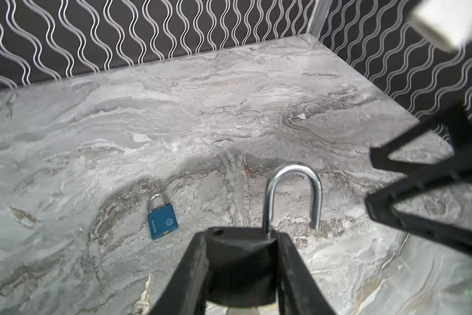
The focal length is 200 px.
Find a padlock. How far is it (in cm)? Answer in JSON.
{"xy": [162, 220], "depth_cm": 30.2}
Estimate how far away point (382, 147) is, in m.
0.190
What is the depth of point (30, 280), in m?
0.255
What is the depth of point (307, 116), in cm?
49.4
